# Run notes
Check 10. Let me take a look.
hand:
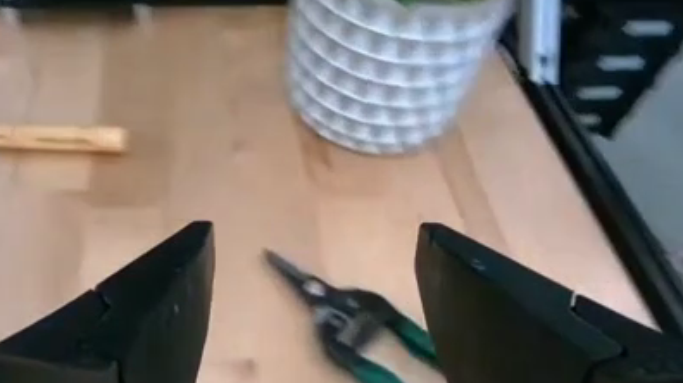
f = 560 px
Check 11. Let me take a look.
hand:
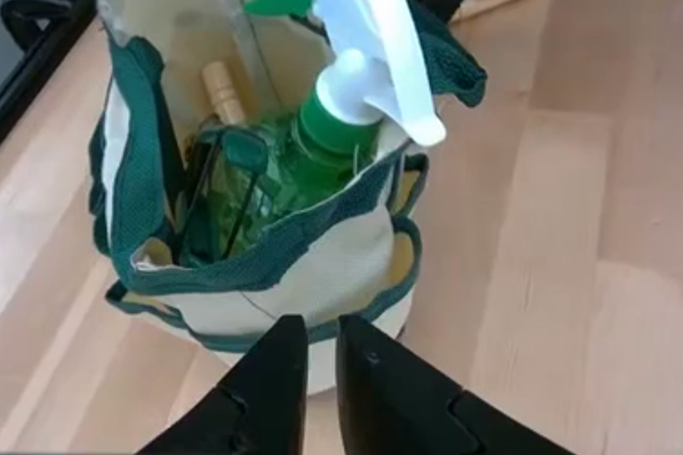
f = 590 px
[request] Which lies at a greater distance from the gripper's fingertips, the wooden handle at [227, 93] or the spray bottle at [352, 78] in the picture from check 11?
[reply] the wooden handle
